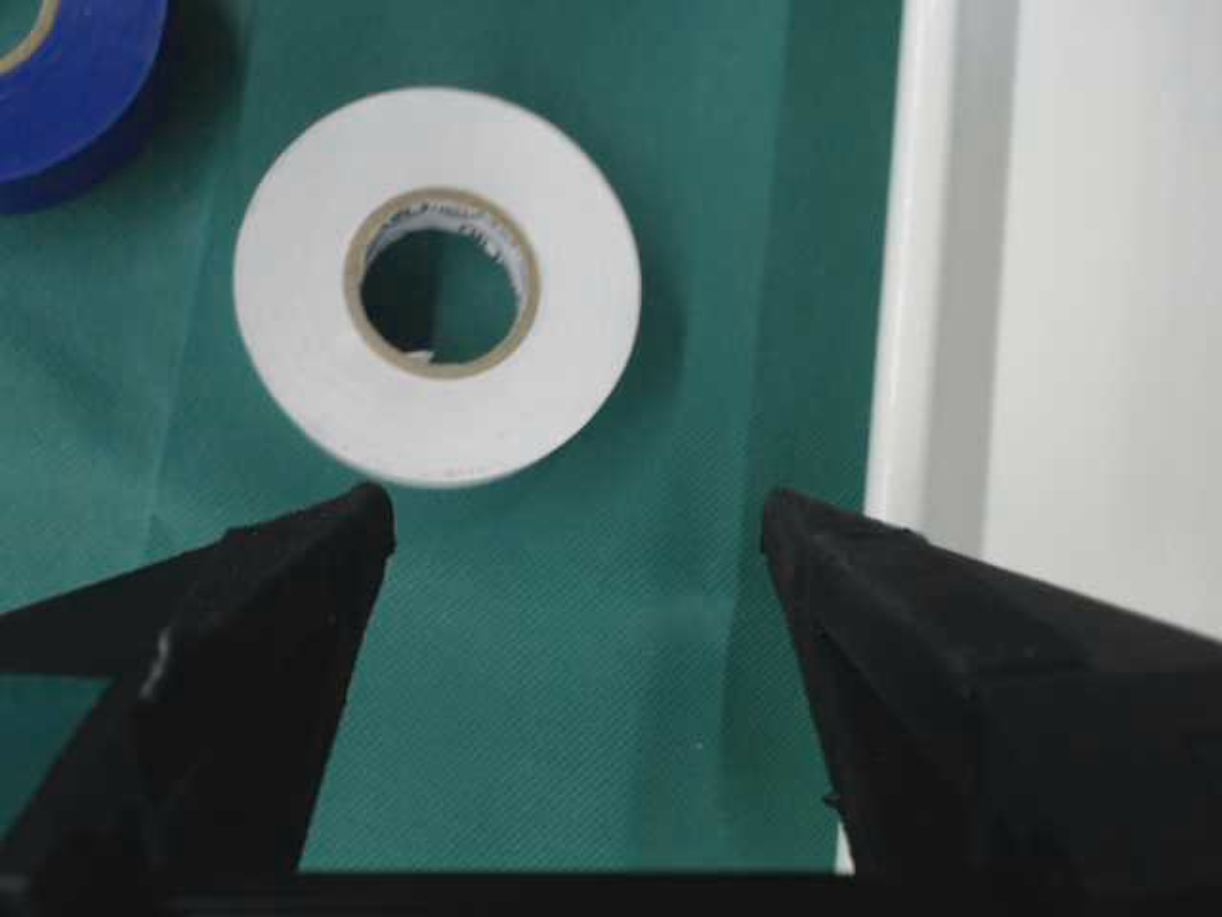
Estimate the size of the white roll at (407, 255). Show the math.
True span ~ 7.5 cm
Edges: (294, 142), (579, 427)
Apparent span = sqrt((579 - 294)**2 + (427 - 142)**2) = 403 px
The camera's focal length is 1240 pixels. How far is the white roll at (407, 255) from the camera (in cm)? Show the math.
Distance = focal length * true span / apparent span = 1240 * 7.5 / 403 = 23.1 cm
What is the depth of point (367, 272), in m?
0.248
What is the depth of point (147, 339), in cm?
24.0
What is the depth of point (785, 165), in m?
0.265
